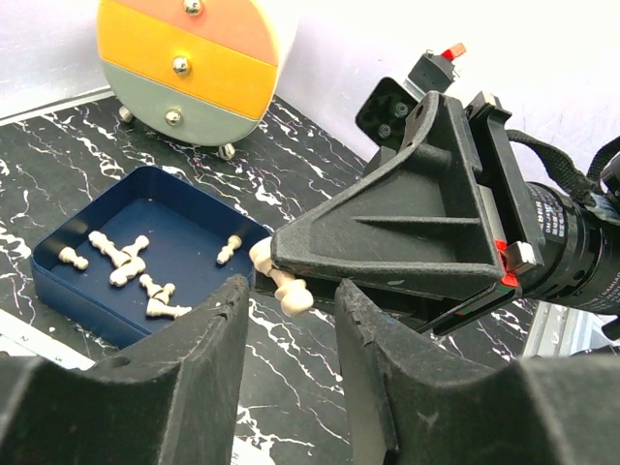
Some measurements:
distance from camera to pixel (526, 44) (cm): 58.5
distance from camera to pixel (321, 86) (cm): 78.6
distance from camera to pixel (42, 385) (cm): 3.4
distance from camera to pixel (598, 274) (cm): 20.3
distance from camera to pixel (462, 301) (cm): 16.5
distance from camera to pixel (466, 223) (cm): 16.0
